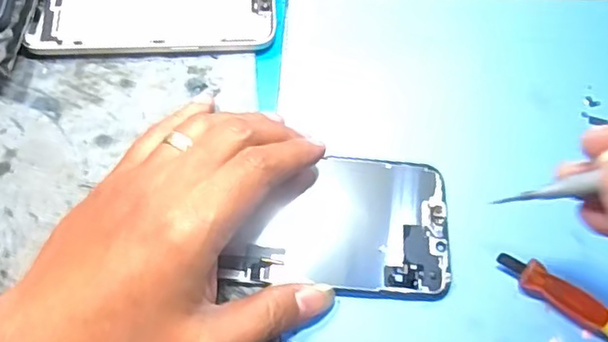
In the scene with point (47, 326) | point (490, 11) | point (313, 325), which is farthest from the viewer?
point (490, 11)

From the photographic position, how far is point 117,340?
21.9 centimetres

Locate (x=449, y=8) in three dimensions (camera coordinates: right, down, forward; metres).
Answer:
(0.093, -0.104, 0.353)

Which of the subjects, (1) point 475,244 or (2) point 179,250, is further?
(1) point 475,244

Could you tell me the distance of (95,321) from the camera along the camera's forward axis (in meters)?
0.218

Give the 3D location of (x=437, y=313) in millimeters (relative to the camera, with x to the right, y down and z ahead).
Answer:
(64, 67, 281)

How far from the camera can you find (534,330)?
282 millimetres

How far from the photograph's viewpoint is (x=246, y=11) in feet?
1.054

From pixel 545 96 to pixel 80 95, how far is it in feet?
0.881

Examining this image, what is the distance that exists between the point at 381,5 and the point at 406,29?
0.076ft

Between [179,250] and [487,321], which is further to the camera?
[487,321]

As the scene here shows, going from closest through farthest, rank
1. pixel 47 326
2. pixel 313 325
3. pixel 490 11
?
pixel 47 326 → pixel 313 325 → pixel 490 11

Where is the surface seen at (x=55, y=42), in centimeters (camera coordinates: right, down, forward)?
(-14.3, -7.4, 30.9)

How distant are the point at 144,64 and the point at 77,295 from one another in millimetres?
144

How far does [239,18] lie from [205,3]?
0.076ft

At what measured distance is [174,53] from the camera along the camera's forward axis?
0.318 metres

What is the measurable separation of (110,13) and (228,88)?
0.084 metres

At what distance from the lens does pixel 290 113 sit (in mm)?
318

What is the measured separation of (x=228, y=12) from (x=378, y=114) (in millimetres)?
107

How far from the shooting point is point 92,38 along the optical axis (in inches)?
12.28

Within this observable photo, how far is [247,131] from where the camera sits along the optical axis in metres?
0.259

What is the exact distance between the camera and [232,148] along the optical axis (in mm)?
252

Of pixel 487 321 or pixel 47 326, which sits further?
pixel 487 321
